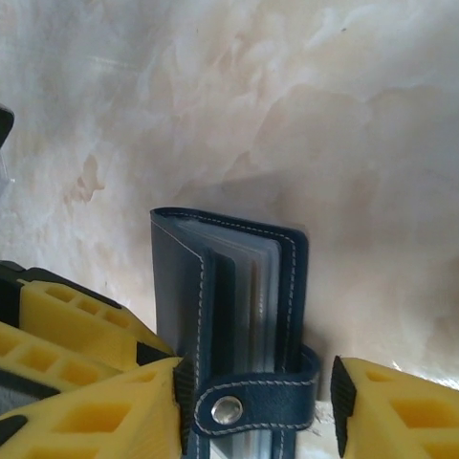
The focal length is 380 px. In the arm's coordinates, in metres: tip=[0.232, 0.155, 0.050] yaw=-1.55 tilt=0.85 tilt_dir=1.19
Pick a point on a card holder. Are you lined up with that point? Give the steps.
Card holder: at (200, 277)
Spot straight below the gripper: (352, 328)
Error right in the picture ≈ -0.031 m
Error up in the picture ≈ 0.019 m
Picture right, in the arm's axes = (cos(yaw), sin(yaw)) = (cos(-1.55), sin(-1.55)) = (0.021, -1.000)
Picture up, in the arm's axes = (-sin(yaw), cos(yaw)) = (1.000, 0.021)
Move = error right * picture right + error up * picture up = -0.031 * (0.021, -1.000) + 0.019 * (1.000, 0.021) = (0.018, 0.031) m
New position = tip + move = (0.232, 0.155) + (0.018, 0.031) = (0.250, 0.186) m
Length of the move = sqrt(0.018^2 + 0.031^2) = 0.036 m
Lined up (within 0.02 m)? 0.036 >= 0.02, so no
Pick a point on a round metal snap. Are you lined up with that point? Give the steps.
Round metal snap: at (228, 410)
Spot straight below the gripper: (352, 328)
Error right in the picture ≈ -0.021 m
Error up in the picture ≈ -0.023 m
Picture right, in the arm's axes = (cos(yaw), sin(yaw)) = (cos(-1.55), sin(-1.55)) = (0.021, -1.000)
Picture up, in the arm's axes = (-sin(yaw), cos(yaw)) = (1.000, 0.021)
Move = error right * picture right + error up * picture up = -0.021 * (0.021, -1.000) + (-0.023) * (1.000, 0.021) = (-0.023, 0.021) m
New position = tip + move = (0.232, 0.155) + (-0.023, 0.021) = (0.209, 0.176) m
Length of the move = sqrt((-0.023)^2 + 0.021^2) = 0.031 m
Lined up (within 0.02 m)? 0.031 >= 0.02, so no
